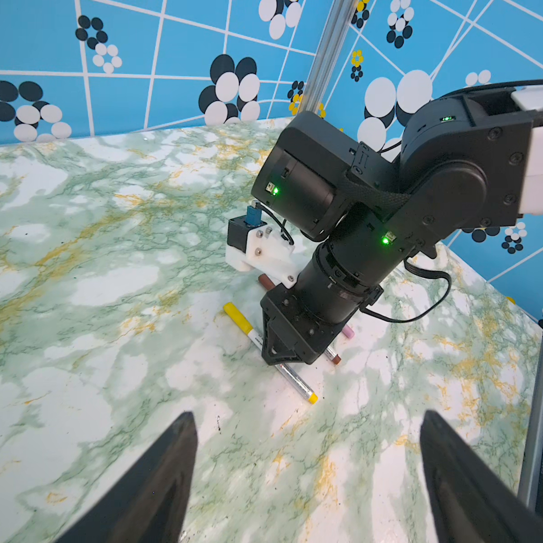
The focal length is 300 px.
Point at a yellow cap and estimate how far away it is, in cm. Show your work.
Pixel: (229, 308)
Opposite edges: (226, 304), (250, 331)
Span in pixels = √((250 - 226)² + (331 - 304)²) = 36 px
Actual span ≈ 4.0 cm
Depth = focal length · actual span / span in pixels = 300 · 4.0 / 36 = 33.3 cm
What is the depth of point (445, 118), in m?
0.17
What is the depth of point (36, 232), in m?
0.33
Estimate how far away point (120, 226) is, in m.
0.37
